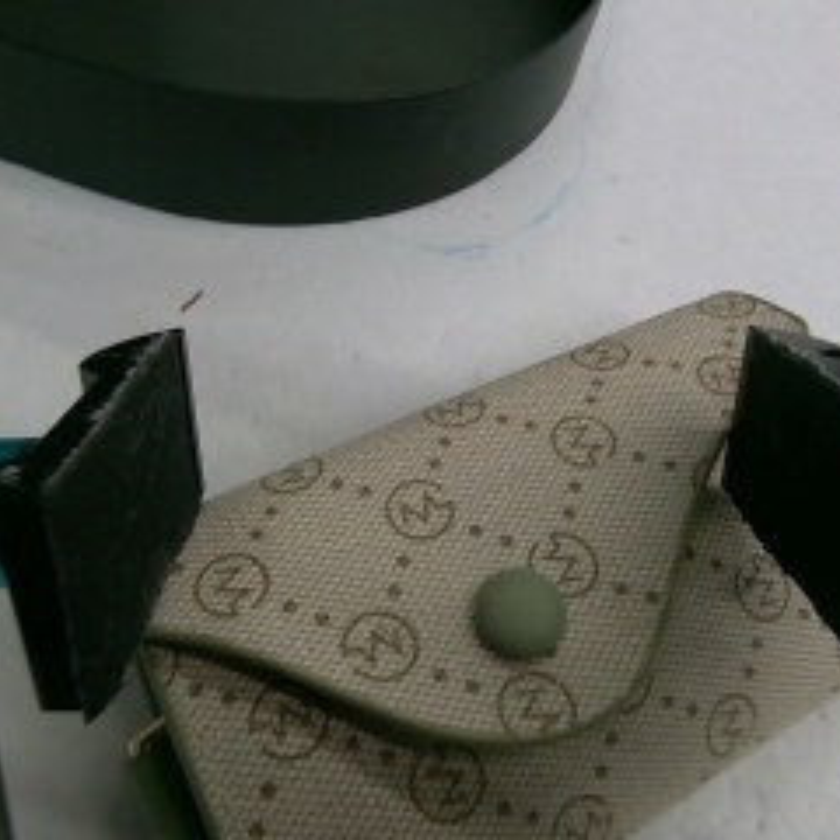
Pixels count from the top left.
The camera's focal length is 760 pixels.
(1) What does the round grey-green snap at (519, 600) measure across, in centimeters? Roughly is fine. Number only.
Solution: 1
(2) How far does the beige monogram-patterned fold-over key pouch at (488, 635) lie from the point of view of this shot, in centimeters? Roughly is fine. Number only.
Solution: 8
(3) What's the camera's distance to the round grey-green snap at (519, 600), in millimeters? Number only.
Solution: 84
